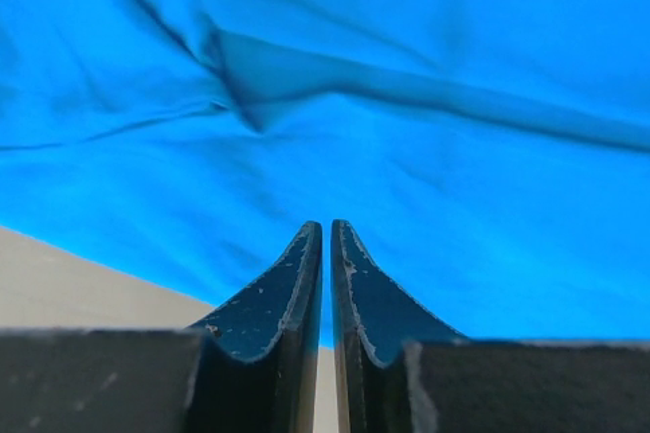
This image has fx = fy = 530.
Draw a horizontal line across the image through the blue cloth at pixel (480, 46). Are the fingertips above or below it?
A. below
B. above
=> A
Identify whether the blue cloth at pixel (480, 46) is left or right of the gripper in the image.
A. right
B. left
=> A
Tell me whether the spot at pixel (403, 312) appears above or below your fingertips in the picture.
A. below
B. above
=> A
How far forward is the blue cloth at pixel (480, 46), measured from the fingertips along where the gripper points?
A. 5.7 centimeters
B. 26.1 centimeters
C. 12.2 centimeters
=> A
